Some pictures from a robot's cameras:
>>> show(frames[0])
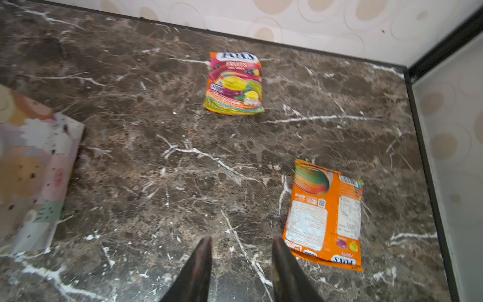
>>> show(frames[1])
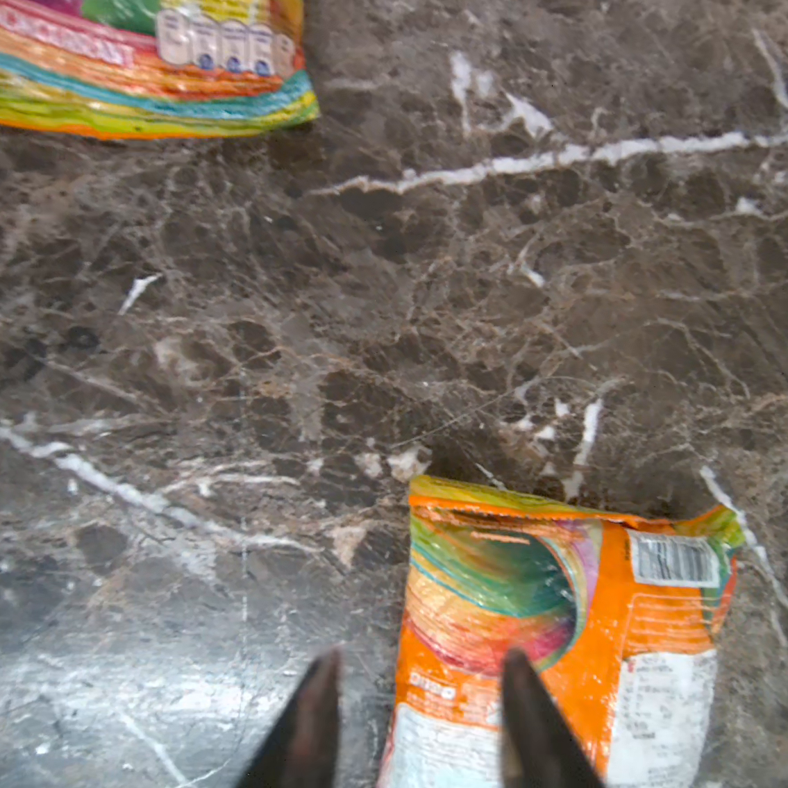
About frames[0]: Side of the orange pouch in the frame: right.
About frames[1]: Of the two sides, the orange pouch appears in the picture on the right.
